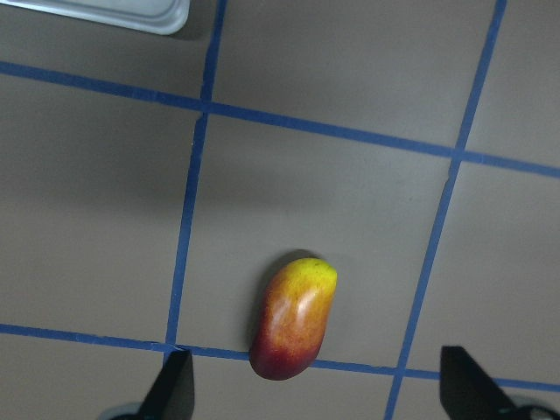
**Question:** Depth comparison between point 390,361 and point 119,31: which is farther? Answer in JSON.
**Answer:** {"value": "point 390,361"}

**Question:** Ranking point 18,79 and point 468,164 by distance from the camera, which comes out farther? Answer in JSON.
**Answer:** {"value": "point 468,164"}

**Question:** Report the depth value at point 430,122. Answer in metres. Answer in JSON.
**Answer:** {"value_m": 0.35}

